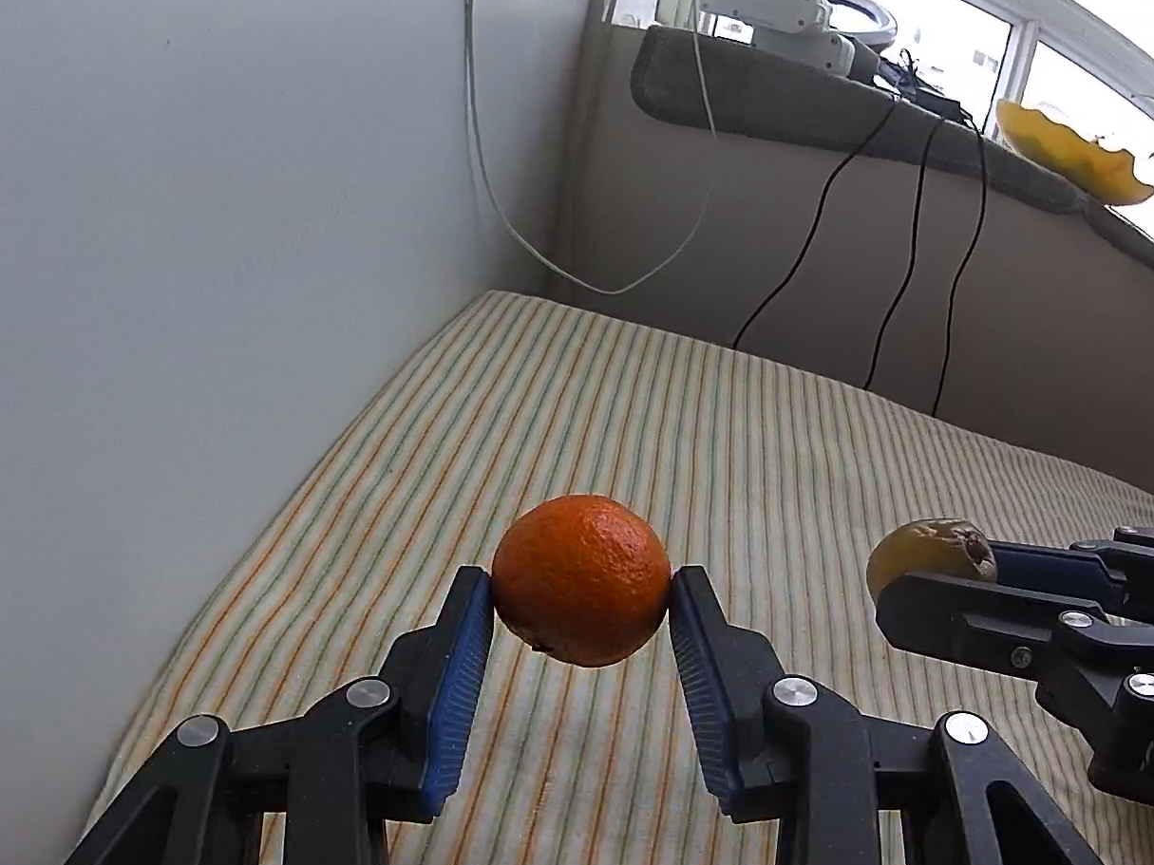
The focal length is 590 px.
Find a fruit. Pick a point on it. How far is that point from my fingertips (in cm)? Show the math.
Where the fingertips would meet: at (581, 585), depth ≈ 13.1 cm
Fruit: at (579, 570), depth ≈ 10.8 cm
Ahead = object depth − fingertip depth = 10.8 − 13.1 = -2.3 cm
Right of the fingertips ≈ 0.0 cm
Down from the fingertips ≈ -0.9 cm
Distance = √(ahead² + right² + down²) = √((-2.3)² + 0.0² + (-0.9)²) = 2.5 cm
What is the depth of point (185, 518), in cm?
16.4
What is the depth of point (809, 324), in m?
0.489
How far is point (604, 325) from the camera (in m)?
0.364
